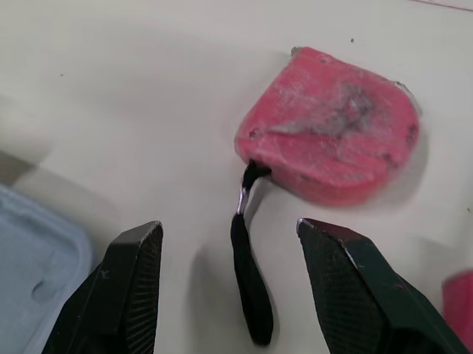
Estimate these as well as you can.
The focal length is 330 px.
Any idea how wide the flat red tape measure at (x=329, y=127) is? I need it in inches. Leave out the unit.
2.2

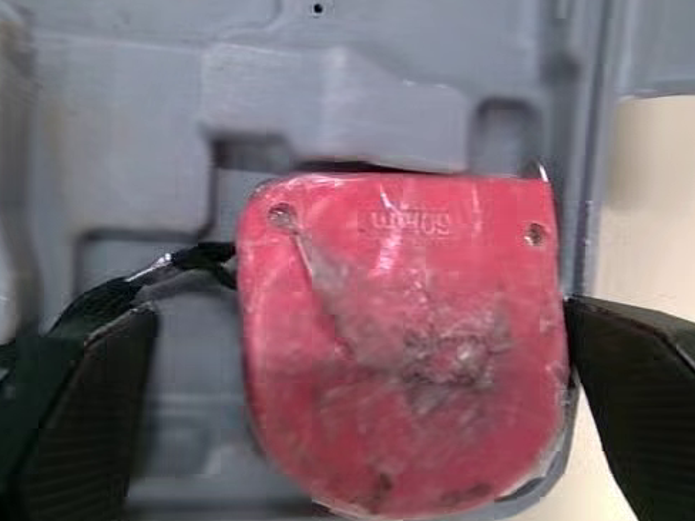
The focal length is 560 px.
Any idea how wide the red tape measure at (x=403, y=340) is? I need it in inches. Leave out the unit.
2.0

